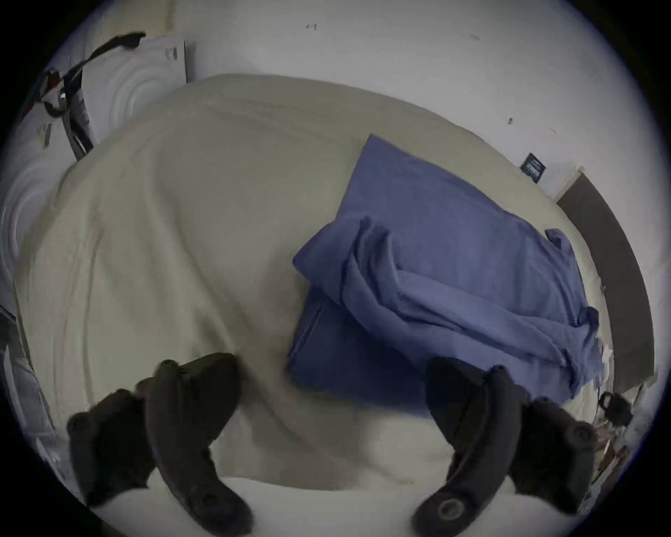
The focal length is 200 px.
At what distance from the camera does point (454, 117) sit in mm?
616

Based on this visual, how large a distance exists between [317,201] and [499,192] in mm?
392

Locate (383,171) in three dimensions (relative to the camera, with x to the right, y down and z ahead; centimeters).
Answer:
(5.7, -11.6, 21.1)

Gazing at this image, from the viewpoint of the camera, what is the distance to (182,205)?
13.3 centimetres

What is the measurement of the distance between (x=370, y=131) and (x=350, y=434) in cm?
36.2

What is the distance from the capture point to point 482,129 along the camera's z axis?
608 millimetres

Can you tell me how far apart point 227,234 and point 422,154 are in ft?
0.993

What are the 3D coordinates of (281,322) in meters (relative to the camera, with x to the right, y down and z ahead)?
(-0.031, 0.031, 0.109)

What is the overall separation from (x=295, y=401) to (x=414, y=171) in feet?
0.864

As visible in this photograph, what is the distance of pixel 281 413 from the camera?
0.086 meters

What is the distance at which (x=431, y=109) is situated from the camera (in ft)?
2.031

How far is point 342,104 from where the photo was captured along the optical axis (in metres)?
0.337

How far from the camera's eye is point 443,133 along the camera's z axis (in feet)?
1.343

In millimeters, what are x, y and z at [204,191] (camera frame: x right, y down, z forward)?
(-117, -69, 144)

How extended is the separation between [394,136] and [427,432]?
15.00 inches

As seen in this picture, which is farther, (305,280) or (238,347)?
(305,280)

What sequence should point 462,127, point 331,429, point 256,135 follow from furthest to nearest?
point 462,127 → point 256,135 → point 331,429

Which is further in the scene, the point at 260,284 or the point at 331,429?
the point at 260,284

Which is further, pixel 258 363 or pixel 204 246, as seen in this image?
pixel 204 246

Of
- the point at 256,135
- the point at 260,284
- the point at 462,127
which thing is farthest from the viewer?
the point at 462,127

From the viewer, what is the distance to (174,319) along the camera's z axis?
0.094 m

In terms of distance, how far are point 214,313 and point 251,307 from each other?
0.023m

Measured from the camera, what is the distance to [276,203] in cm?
15.0
